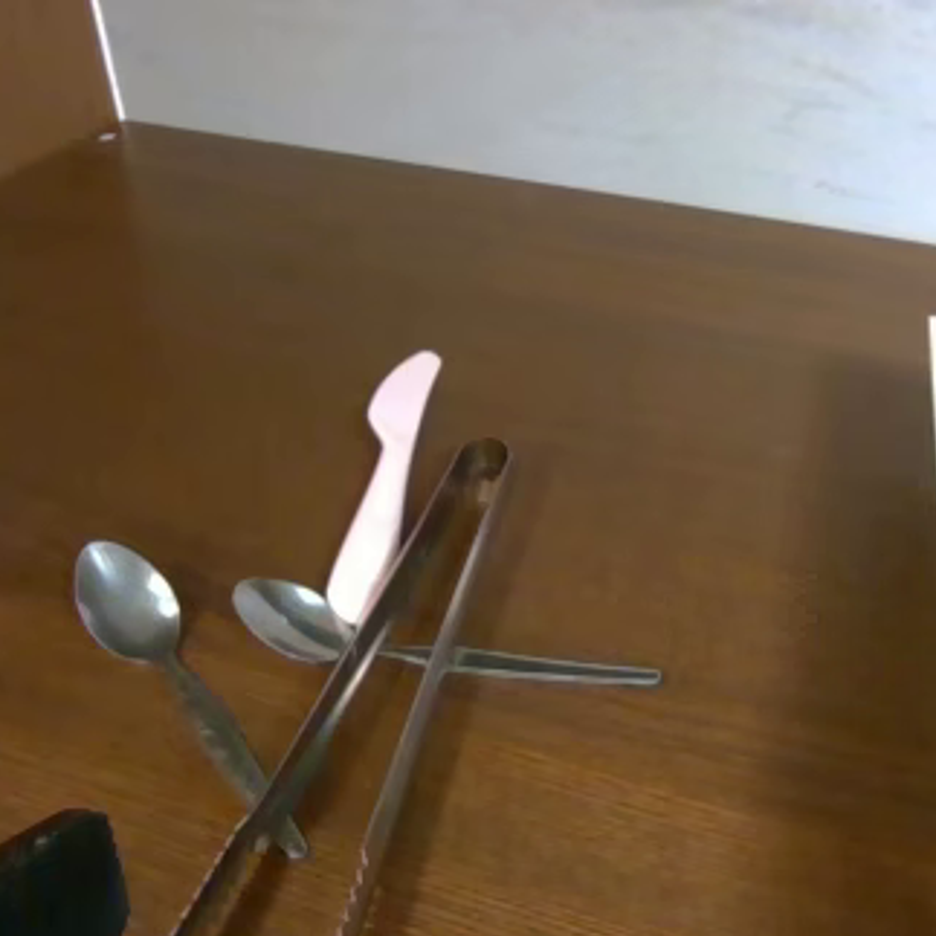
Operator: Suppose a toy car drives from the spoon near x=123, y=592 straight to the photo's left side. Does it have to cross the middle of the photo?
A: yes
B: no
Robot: B
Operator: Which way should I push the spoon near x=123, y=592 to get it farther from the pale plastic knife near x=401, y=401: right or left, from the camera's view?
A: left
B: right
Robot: A
